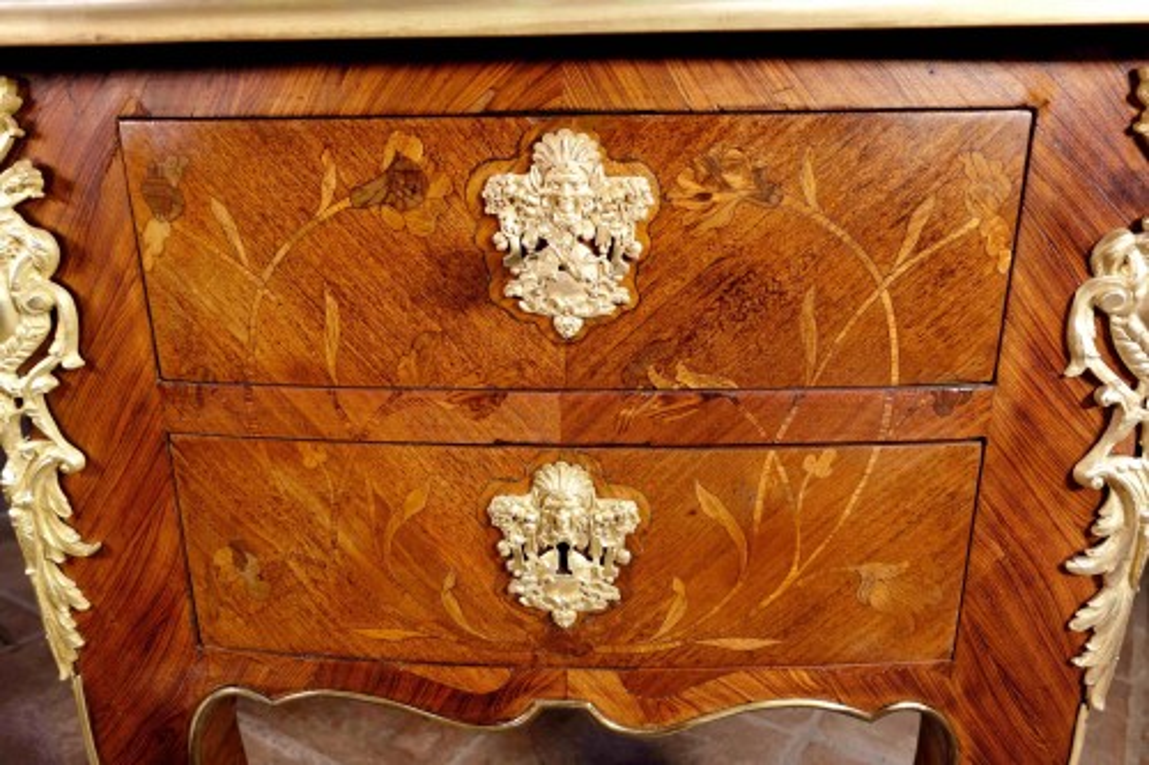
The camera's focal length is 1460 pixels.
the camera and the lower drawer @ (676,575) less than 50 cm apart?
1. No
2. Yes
1
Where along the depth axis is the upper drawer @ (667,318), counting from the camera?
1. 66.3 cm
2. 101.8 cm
1
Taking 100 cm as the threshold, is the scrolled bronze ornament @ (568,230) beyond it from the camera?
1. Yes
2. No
2
